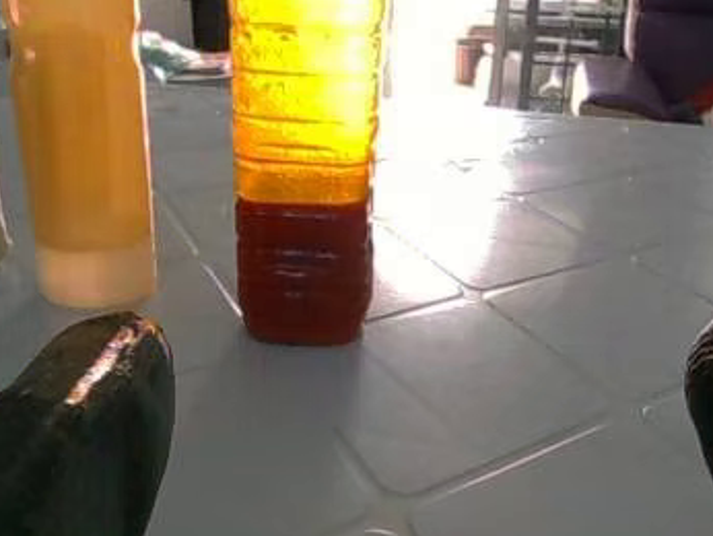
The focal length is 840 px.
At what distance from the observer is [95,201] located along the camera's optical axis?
0.352 metres

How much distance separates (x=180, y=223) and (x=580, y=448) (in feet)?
0.917

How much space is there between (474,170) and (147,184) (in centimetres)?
30.4

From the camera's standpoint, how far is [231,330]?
354 millimetres

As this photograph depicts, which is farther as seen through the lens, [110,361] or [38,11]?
[38,11]

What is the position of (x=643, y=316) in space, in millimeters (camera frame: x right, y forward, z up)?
(130, 373, -22)

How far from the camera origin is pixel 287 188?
0.321 m

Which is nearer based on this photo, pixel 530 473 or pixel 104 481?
pixel 104 481

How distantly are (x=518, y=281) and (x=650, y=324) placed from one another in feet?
0.229

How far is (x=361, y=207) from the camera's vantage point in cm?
32.7

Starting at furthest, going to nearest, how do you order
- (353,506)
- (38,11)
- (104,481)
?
(38,11), (353,506), (104,481)

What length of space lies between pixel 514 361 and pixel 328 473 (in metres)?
0.105

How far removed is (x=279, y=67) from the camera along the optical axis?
309mm

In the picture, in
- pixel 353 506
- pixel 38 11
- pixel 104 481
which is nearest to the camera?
pixel 104 481

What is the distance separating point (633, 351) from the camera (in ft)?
1.121

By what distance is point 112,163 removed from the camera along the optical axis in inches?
13.70

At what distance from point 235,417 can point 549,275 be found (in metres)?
0.196

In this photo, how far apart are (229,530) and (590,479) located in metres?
0.112

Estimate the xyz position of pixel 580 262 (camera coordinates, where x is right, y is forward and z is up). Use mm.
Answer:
(117, 437, 2)

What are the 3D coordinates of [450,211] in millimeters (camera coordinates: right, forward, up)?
(58, 519, 35)

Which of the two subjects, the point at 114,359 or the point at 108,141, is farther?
the point at 108,141

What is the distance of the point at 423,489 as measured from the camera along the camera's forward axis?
0.252 m

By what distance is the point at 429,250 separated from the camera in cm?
45.0
